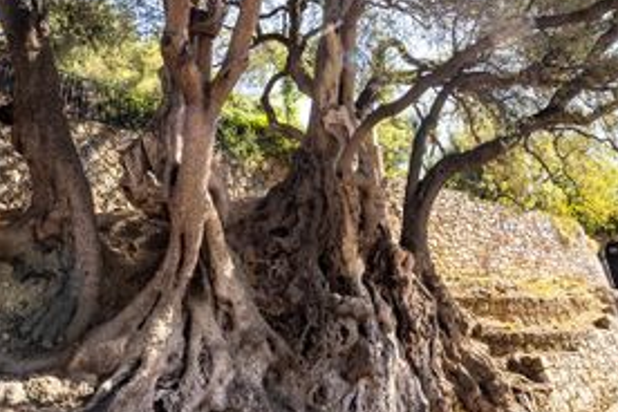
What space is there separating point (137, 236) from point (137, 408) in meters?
2.83

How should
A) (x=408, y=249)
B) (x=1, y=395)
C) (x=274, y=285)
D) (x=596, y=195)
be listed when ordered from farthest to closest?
(x=596, y=195) → (x=408, y=249) → (x=274, y=285) → (x=1, y=395)

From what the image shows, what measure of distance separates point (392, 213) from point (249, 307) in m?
7.02

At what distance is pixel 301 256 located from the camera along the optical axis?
27.6ft

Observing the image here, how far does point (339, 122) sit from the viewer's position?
869 centimetres

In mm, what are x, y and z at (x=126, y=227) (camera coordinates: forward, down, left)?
(8696, 248, 2315)

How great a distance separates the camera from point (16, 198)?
10.3 m

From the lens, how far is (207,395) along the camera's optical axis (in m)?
6.62

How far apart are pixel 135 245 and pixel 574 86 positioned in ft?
19.1

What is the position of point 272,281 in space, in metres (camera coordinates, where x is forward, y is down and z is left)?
(8.31, 0.86, 0.45)

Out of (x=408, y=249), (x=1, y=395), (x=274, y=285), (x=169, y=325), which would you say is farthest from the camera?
(x=408, y=249)

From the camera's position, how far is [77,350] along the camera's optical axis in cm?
632

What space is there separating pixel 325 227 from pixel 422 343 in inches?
74.2

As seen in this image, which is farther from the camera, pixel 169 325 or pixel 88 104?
pixel 88 104

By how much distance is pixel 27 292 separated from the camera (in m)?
7.36

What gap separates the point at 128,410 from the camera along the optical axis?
6.07m

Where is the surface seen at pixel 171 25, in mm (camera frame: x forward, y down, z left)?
(6183, -1677, 1283)

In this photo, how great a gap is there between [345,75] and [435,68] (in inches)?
51.1

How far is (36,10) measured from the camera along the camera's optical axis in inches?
310

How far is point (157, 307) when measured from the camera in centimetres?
671

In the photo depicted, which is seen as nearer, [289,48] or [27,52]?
[27,52]

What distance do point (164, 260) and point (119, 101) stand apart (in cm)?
573

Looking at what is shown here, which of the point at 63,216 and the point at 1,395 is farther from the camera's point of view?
the point at 63,216
